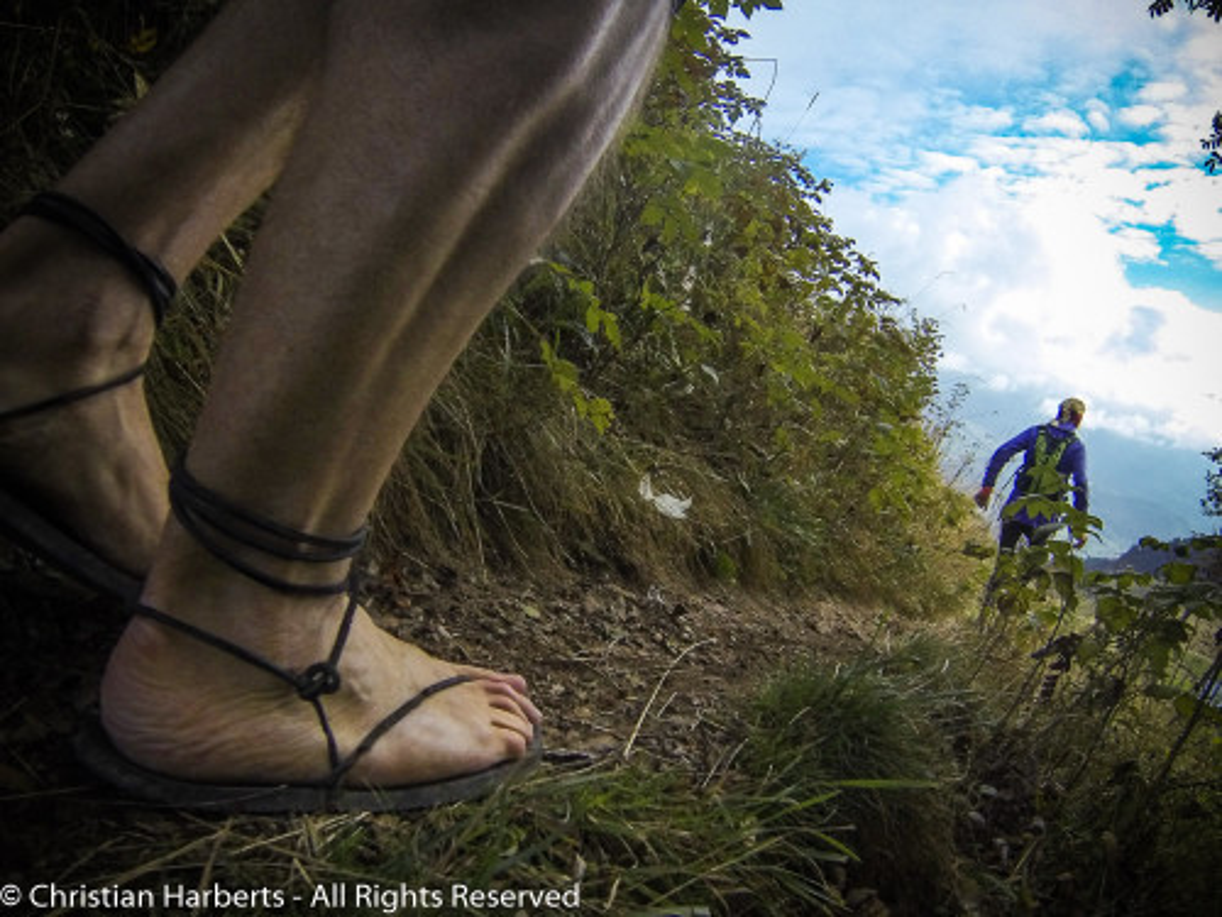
If I'm looking through this camera, how far away is the huarache sandal located at (x=301, y=683), in cm?

48.1 cm

